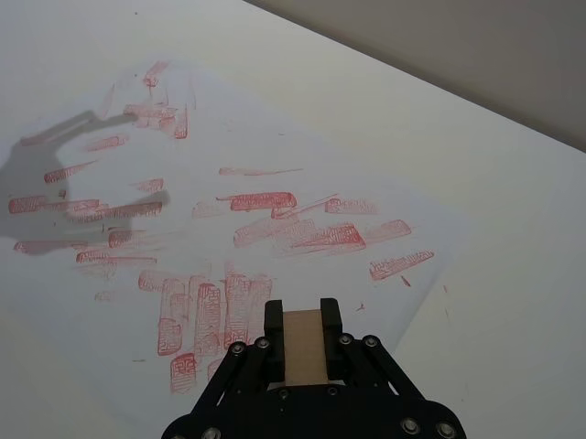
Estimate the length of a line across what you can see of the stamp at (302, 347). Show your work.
Real size ≈ 1.7 cm
Edges: (283, 348), (324, 346)
Size in pixels = √((324 - 283)² + (348 - 346)²) = 41 px
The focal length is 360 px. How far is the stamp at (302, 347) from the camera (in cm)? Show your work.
Depth = focal length × real size / size in pixels = 360 × 1.7 / 41 = 14.9 cm
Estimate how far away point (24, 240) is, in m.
0.227
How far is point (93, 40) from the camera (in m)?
0.310
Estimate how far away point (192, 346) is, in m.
0.188
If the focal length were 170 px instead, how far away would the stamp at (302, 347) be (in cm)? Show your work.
Depth = focal length × real size / size in pixels = 170 × 1.7 / 41 = 7.0 cm
